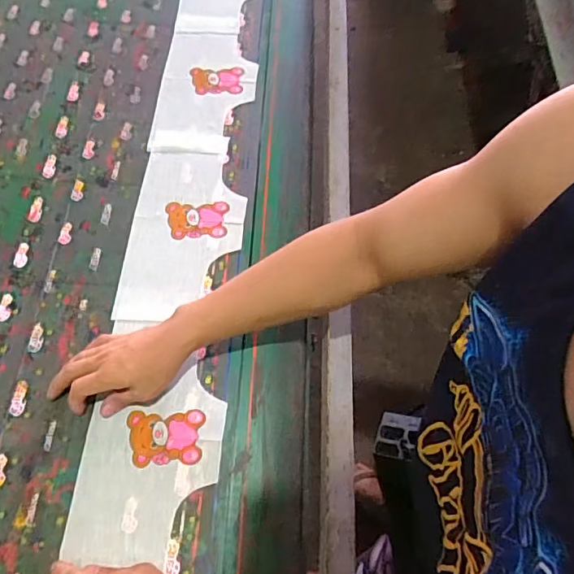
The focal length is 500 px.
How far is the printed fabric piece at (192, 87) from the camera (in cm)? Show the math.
Edges: (202, 34), (202, 153)
Real span ≈ 19.3 cm
Span in pixels = 153 − 34 = 119 px
Depth = focal length × real span ÷ span in pixels = 500 × 19.3 ÷ 119 = 81.1 cm
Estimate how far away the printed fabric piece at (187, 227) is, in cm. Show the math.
Edges: (196, 153), (158, 321)
Real span ≈ 23.9 cm
Span in pixels = √((196 − 158)² + (321 − 153)²) = 172 px
Depth = focal length × real span ÷ span in pixels = 500 × 23.9 ÷ 172 = 69.5 cm
